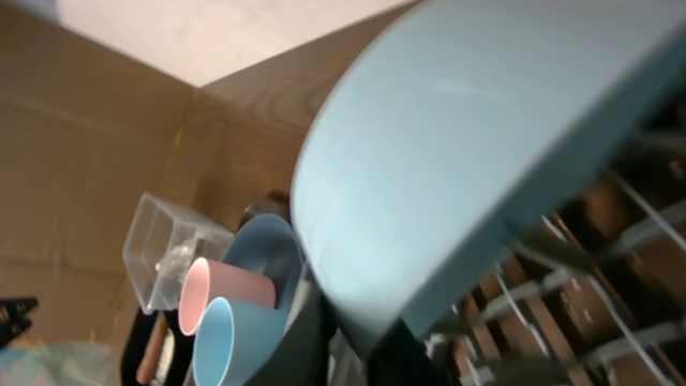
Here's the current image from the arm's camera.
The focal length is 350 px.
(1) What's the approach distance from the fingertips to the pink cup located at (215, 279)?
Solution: 20.2 cm.
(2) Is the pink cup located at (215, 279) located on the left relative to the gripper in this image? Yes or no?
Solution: Yes.
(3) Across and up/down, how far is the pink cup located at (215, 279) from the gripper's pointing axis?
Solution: 12.3 cm left, 14.9 cm down.
